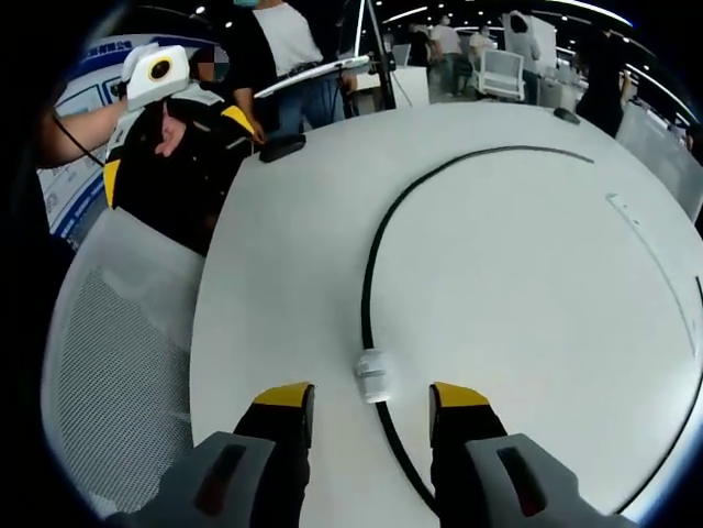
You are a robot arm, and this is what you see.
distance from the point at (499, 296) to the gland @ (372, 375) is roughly 110 mm
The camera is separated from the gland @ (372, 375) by 127 mm.
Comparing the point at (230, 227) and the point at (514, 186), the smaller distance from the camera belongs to the point at (514, 186).
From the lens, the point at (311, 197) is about 276 mm away.
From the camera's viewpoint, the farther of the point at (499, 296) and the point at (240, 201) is the point at (240, 201).
